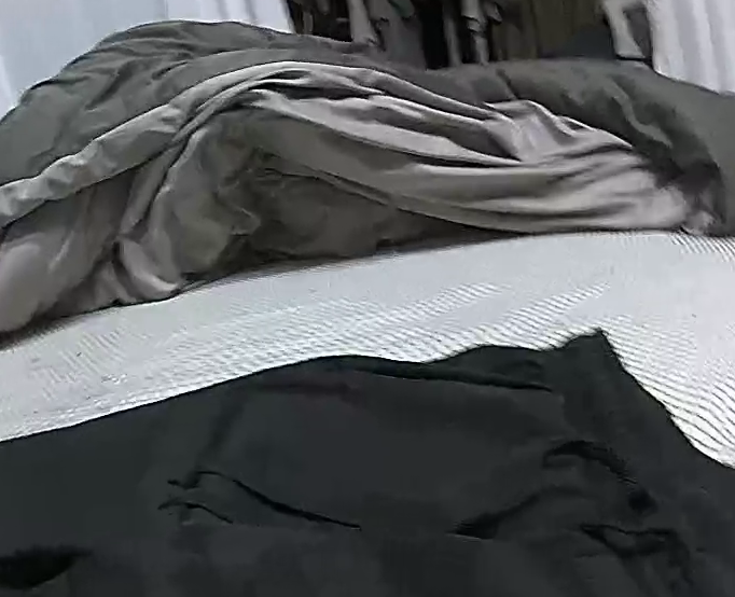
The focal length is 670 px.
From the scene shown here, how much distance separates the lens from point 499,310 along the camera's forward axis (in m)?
0.563

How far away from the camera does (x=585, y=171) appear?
798mm

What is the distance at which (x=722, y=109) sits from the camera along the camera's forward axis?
817 millimetres

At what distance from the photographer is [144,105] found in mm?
731

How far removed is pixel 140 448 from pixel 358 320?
0.803ft

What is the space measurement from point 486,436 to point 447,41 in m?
3.366

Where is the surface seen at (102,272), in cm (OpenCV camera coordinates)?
(-31.6, -4.0, 75.9)

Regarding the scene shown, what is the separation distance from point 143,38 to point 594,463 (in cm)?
81.4

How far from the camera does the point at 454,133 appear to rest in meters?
0.768

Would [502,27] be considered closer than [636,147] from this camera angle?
No

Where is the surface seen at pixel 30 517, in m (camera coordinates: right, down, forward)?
(-0.203, 0.130, 0.347)

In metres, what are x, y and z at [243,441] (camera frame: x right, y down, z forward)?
(-0.073, 0.084, 0.379)

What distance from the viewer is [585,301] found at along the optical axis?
22.77 inches

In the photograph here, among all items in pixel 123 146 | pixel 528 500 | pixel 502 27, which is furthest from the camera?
pixel 502 27

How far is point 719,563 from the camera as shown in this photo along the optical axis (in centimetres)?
20.0

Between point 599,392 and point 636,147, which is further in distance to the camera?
point 636,147

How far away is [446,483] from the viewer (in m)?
0.297

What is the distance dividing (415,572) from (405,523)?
49mm

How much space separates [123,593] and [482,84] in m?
0.835

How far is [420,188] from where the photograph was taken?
75.6cm

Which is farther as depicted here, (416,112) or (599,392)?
(416,112)

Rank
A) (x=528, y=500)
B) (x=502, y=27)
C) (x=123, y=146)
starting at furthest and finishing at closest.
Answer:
(x=502, y=27), (x=123, y=146), (x=528, y=500)

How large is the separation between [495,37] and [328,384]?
3353mm
